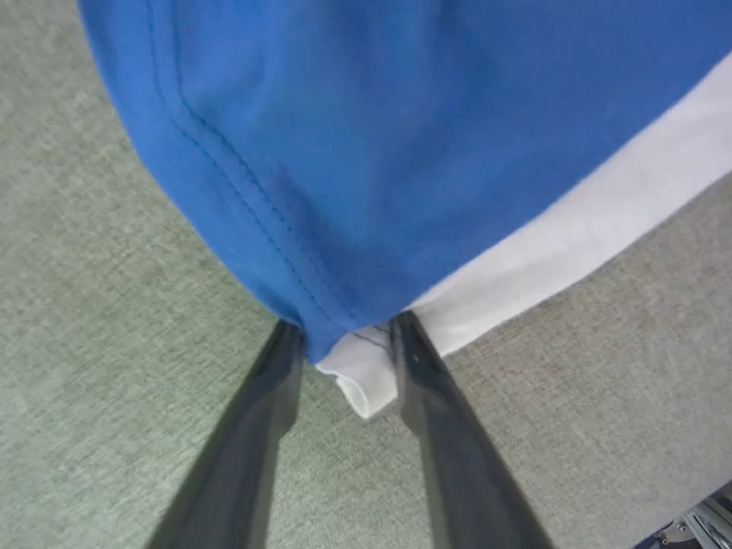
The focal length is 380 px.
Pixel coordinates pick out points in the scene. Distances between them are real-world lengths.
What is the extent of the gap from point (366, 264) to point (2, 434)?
0.113 metres

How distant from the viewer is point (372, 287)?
0.089 metres

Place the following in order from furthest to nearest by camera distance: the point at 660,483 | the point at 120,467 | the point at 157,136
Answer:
the point at 660,483 > the point at 120,467 > the point at 157,136

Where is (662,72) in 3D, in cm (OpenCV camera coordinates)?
(6.6, -4.5, 8.0)

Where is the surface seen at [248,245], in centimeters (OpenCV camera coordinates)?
(-2.6, -0.7, 8.3)

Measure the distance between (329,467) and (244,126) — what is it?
95mm

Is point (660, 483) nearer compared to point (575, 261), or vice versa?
point (575, 261)

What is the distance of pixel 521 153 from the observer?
83 millimetres

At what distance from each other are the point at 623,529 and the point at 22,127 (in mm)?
228

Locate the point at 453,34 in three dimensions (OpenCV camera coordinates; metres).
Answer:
(0.018, -0.049, 0.075)

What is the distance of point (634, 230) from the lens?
9.2cm

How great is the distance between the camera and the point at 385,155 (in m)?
0.079

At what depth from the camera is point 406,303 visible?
0.091 metres

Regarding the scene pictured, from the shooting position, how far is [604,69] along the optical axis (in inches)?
3.11

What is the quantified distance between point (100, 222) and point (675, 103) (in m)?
0.139

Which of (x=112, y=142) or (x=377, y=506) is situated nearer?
(x=112, y=142)

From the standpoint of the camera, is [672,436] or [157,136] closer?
[157,136]

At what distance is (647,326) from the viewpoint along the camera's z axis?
0.107 metres

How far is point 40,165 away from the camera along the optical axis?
0.086 meters

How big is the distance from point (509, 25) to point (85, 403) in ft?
0.459

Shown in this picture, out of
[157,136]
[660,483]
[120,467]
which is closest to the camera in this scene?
[157,136]

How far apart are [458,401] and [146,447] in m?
0.089

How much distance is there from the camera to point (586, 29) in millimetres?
78
